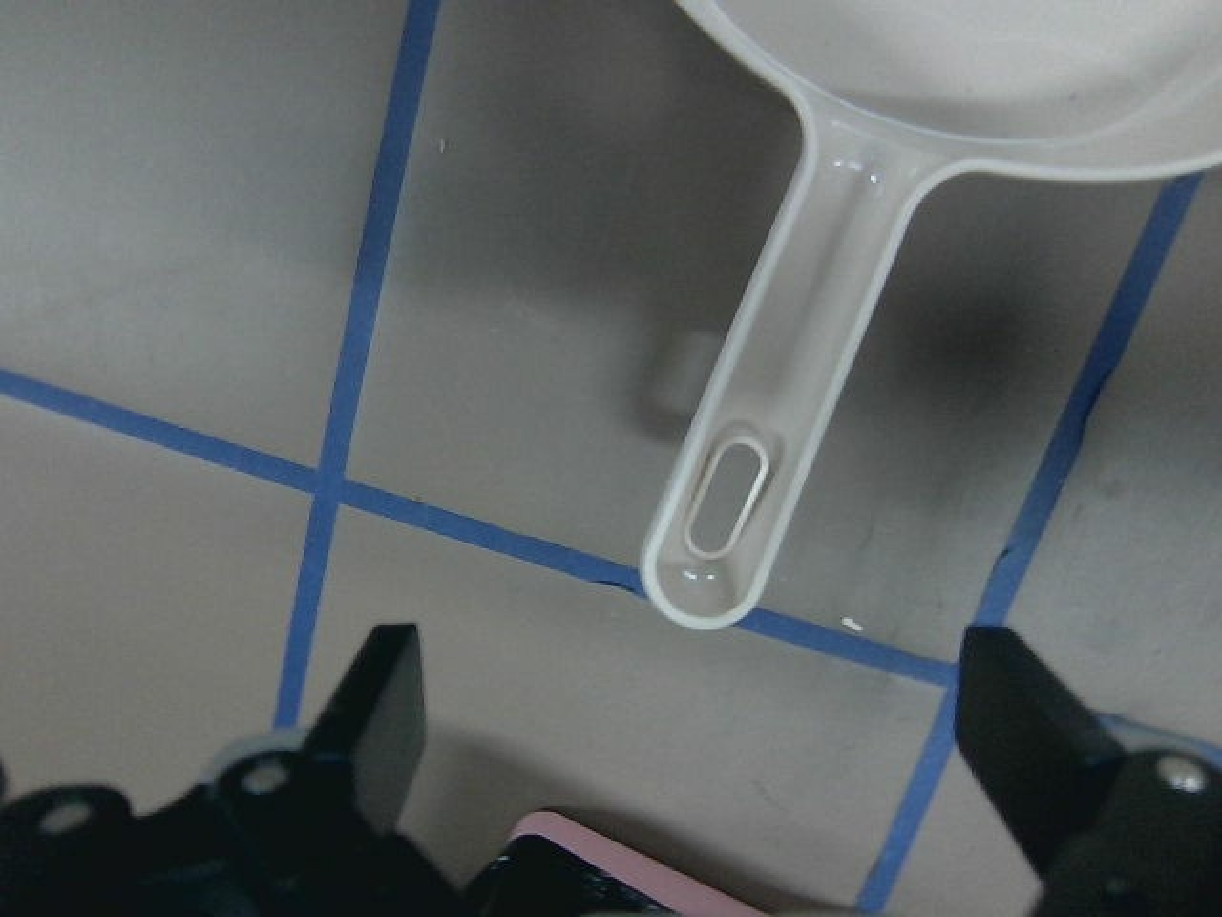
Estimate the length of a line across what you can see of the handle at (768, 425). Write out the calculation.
True size ~ 16.0 cm
Endpoints: (696, 627), (873, 136)
Size in pixels = sqrt((873 - 696)**2 + (627 - 136)**2) = 522 px
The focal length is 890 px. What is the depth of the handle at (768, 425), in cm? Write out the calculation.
Distance from the camera = focal length * true size / size in pixels = 890 * 16.0 / 522 = 27.3 cm
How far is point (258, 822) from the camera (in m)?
0.093
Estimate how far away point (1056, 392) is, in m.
0.289
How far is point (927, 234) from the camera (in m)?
0.281
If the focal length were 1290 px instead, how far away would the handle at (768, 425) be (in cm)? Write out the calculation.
Distance from the camera = focal length * true size / size in pixels = 1290 * 16.0 / 522 = 39.5 cm
